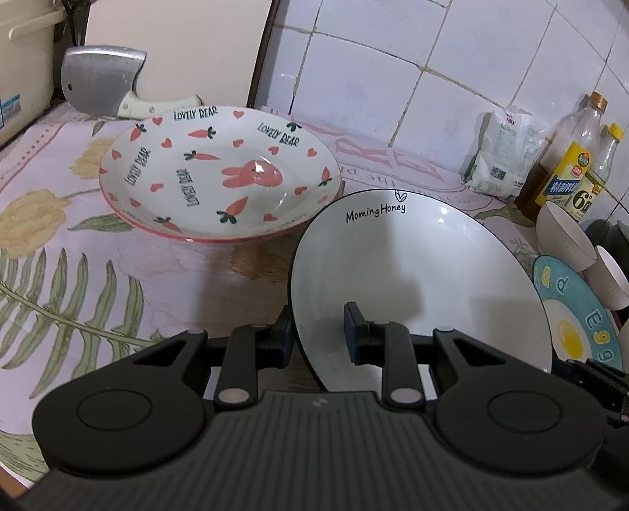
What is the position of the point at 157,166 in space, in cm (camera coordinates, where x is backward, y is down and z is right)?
(-22.8, -6.8, -14.1)

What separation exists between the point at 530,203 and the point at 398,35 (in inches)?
13.33

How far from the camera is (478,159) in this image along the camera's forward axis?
377 millimetres

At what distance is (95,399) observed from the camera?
0.05m

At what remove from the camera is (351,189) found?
293 millimetres

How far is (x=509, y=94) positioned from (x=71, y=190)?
1.788 feet

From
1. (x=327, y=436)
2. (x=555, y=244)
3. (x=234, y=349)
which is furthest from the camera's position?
(x=555, y=244)

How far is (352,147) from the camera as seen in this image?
0.36m

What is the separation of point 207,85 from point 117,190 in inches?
7.42

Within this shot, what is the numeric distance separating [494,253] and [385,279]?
0.327 feet

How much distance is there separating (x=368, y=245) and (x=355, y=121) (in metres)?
0.25

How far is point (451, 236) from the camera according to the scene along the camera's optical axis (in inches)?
8.54

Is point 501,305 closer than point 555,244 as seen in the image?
Yes

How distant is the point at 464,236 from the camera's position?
21.6 centimetres

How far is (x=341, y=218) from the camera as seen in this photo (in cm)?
19.8

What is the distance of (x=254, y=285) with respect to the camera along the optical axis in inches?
7.27

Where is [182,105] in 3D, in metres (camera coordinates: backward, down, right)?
(-0.288, -0.160, -0.155)

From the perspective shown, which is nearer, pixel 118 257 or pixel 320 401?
pixel 320 401

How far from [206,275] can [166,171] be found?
0.11 meters

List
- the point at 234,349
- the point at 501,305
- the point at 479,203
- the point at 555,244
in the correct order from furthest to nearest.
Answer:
the point at 479,203, the point at 555,244, the point at 501,305, the point at 234,349

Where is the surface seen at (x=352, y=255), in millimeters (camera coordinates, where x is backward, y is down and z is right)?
(-190, 7, 23)

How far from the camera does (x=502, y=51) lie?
0.916ft
